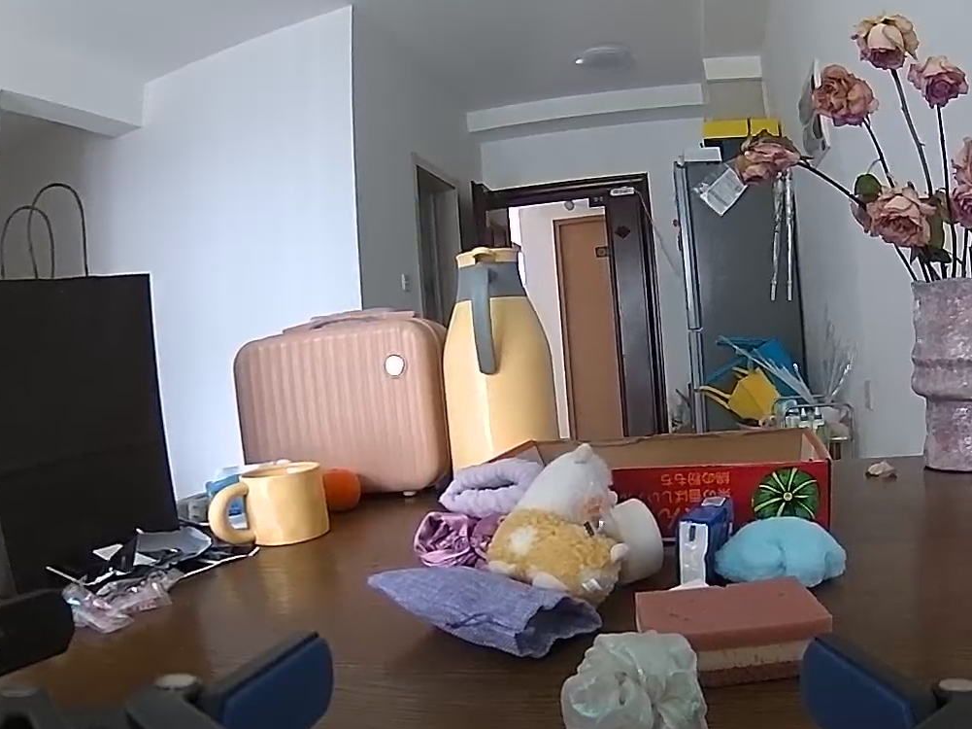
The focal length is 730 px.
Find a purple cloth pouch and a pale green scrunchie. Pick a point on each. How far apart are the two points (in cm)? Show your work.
Purple cloth pouch: at (486, 607), depth ≈ 42.3 cm
Pale green scrunchie: at (635, 700), depth ≈ 28.0 cm
Gap across the image ≈ 7.7 cm
Depth gap = 42.3 − 28.0 = 14.3 cm
Straight-line distance = √(gap across the image² + depth gap²) = √(7.7² + 14.3²) = 16.2 cm
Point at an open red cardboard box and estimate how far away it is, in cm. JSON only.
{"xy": [719, 475], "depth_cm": 60.4}
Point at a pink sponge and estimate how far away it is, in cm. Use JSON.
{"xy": [728, 612], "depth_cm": 37.9}
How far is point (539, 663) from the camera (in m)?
0.414
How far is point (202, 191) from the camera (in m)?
3.160
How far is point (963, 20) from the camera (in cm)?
95.6
